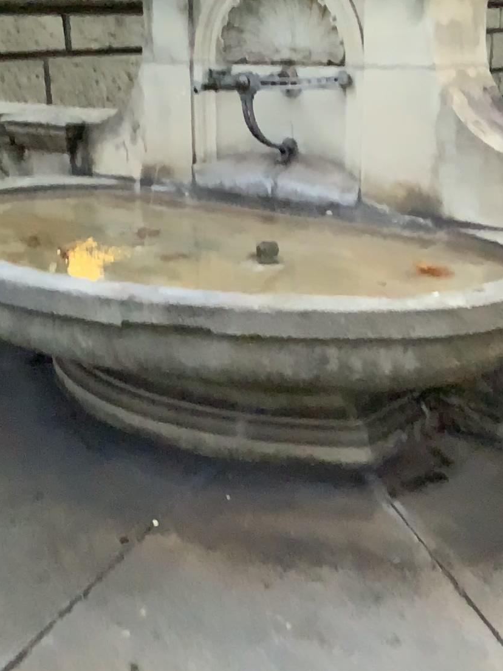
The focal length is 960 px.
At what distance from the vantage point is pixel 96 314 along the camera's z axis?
9.34ft

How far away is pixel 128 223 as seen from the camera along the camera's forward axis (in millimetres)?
4665

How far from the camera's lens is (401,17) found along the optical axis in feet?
11.3

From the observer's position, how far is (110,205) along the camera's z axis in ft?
15.5

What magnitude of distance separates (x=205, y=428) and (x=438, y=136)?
138 cm

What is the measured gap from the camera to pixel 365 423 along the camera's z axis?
11.5 feet

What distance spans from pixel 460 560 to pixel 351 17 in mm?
2049

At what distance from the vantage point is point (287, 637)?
255cm

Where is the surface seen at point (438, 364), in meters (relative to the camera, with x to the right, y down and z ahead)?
(0.53, 0.08, 2.77)

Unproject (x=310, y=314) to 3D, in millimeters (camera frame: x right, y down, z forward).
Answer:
(164, -59, 2678)

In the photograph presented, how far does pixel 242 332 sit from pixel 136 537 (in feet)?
2.57

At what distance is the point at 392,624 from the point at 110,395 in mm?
1517

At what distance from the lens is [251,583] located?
2.79 metres

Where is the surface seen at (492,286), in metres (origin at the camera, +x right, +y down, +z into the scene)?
(0.71, -0.14, 2.83)

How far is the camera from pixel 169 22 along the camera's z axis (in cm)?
427

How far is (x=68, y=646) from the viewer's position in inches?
99.3

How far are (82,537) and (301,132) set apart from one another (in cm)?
192
